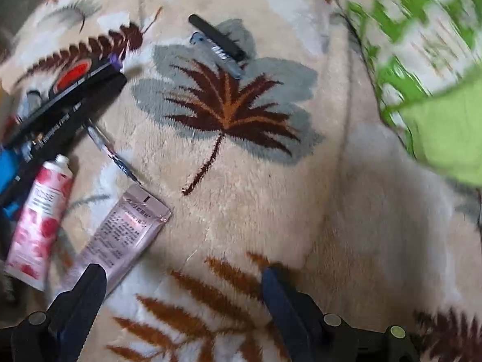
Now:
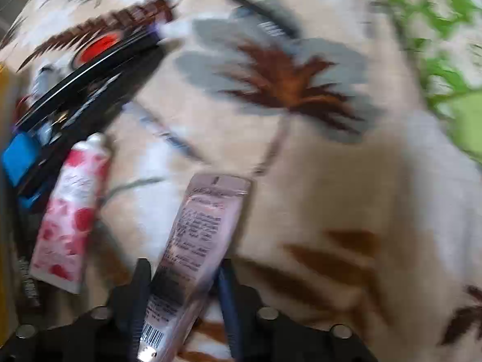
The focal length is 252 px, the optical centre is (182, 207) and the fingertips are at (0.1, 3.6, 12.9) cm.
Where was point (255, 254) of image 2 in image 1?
[178, 266]
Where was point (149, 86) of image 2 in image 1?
[109, 111]
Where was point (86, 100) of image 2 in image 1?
[56, 125]
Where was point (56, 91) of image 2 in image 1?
[34, 116]
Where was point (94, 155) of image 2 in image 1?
[57, 174]
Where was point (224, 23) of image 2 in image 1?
[180, 48]
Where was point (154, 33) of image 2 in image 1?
[115, 63]
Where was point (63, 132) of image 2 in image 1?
[35, 153]
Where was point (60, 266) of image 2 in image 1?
[29, 266]
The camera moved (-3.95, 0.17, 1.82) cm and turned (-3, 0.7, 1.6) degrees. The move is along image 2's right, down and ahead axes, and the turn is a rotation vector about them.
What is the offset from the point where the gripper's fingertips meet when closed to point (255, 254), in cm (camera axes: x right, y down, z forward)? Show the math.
Same point in image 1: (178, 266)
Lens distortion: small
With the camera's turn undone = (178, 266) rotated by (3, -0.7, -1.6) degrees = (176, 252)
Disparity in x = 176 − 255 = -79 px
Pixels from centre = 176 − 182 = -6 px
Depth = (focal length × move right − pixels from centre × move ahead) ÷ disparity = (252 × (-3.95) − (-6) × 1.82) ÷ (-79) = (-995.4 − (-10.92)) ÷ (-79) = -984.48 ÷ (-79) = 12.5 cm
Right of the camera ≈ 3.8 cm
Down from the camera ≈ 2.5 cm
From the fingertips = (right, down, depth) − fingertips = (3.8, 2.5, 12.5) − (0.1, 3.6, 12.9) = (3.7, -1.1, -0.4) cm
Would closing now pinch that exact spot? maybe
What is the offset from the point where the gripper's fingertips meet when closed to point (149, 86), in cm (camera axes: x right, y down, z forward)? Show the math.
Same point in image 1: (109, 111)
Lens distortion: too large to triangulate
Depth by eye ≈ 16.3 cm
Right of the camera ≈ -2.3 cm
Down from the camera ≈ -8.5 cm
From the fingertips = (right, down, depth) − fingertips = (-2.3, -8.5, 16.3) − (0.1, 3.6, 12.9) = (-2.4, -12.1, 3.4) cm
Would closing now pinch that exact spot? no
